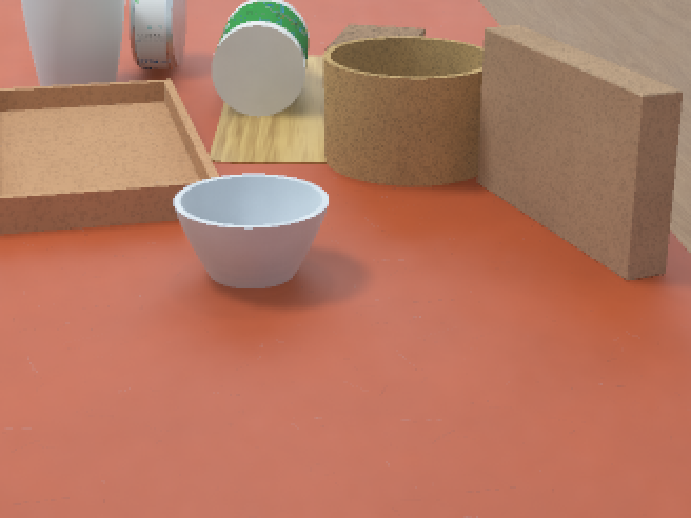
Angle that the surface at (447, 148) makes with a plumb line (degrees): 1 degree
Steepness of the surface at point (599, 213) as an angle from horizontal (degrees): 90 degrees
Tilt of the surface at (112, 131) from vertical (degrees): 90 degrees
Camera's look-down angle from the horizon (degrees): 23 degrees
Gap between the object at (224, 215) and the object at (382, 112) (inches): 4.4 in
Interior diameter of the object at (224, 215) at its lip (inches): 2.9 in
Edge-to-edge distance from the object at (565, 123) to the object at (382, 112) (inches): 0.2 in
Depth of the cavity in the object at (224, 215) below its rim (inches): 1.5 in
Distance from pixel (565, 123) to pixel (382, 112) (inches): 5.1 in
